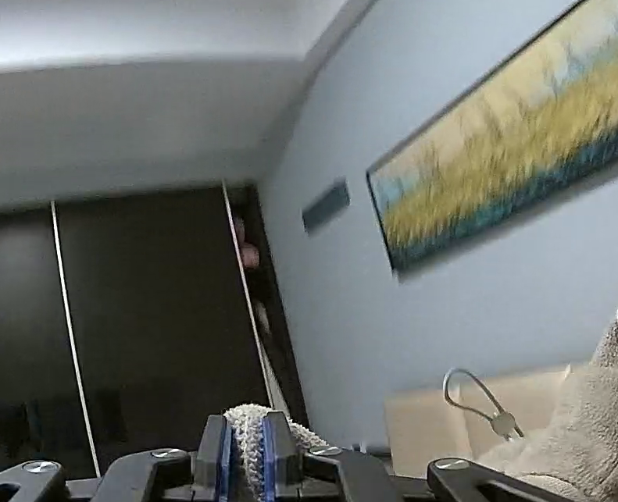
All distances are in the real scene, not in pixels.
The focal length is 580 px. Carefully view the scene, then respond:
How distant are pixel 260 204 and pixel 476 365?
169.7 cm

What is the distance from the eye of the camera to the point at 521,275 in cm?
158.8

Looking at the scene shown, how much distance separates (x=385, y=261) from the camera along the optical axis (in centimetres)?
219.4

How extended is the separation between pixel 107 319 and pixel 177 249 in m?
0.501

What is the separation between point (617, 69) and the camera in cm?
116.8

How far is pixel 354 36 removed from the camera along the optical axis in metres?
2.148

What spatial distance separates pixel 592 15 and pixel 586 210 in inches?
19.06

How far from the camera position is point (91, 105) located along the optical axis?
2.221 metres

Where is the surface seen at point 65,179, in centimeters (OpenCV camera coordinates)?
(-117.5, -36.3, 264.8)

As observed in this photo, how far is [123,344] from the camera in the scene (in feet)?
8.455

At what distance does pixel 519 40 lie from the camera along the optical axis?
4.713 feet

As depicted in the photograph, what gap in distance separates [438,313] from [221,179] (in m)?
1.535

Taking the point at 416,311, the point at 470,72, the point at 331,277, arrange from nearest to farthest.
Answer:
the point at 470,72 < the point at 416,311 < the point at 331,277

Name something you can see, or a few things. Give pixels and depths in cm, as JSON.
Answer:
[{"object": "dark sliding wardrobe", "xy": [91, 342], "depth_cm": 252.1}, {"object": "long framed painting", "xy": [573, 109], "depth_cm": 131.0}, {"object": "beige headboard", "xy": [426, 420], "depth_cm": 187.5}]

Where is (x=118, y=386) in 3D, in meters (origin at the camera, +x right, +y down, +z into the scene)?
(-0.865, 0.614, 2.510)

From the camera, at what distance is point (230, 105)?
257.9 cm

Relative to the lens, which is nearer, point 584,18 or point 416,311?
point 584,18

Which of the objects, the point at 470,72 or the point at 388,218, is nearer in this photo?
the point at 470,72
